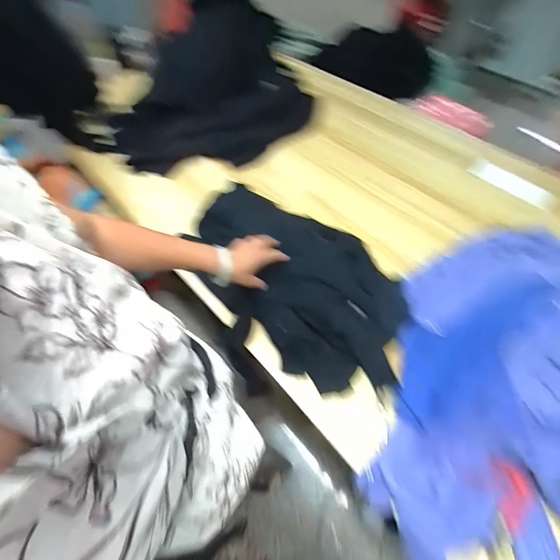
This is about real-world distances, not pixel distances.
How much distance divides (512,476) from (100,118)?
1582mm

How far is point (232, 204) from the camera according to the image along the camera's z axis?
799 mm

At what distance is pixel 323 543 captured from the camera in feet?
3.181

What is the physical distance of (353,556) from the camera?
3.033ft

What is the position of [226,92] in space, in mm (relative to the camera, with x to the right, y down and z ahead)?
(-211, -743, 1194)

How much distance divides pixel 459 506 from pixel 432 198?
743 millimetres

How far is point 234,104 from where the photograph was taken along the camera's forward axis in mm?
1174

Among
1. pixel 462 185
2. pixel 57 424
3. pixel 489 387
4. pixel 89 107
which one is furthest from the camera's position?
pixel 89 107

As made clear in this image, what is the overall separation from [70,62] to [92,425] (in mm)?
1517

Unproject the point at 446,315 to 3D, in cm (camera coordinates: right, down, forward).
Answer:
(34.0, 7.2, 59.5)

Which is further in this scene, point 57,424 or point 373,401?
point 373,401

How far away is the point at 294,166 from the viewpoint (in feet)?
3.103

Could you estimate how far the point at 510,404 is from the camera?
46.4 centimetres

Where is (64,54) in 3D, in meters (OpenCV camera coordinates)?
(-0.818, -0.858, 1.162)

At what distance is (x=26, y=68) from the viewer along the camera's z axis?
3.710ft

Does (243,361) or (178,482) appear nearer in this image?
(178,482)

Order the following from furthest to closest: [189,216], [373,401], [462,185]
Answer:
1. [462,185]
2. [189,216]
3. [373,401]

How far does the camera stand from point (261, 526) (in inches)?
40.48

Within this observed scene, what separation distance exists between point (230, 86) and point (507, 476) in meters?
1.413

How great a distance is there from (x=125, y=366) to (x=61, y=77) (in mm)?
1441

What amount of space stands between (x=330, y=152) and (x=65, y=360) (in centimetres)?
94.4

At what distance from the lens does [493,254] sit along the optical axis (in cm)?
65.1

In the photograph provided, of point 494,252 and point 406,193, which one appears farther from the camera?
point 406,193
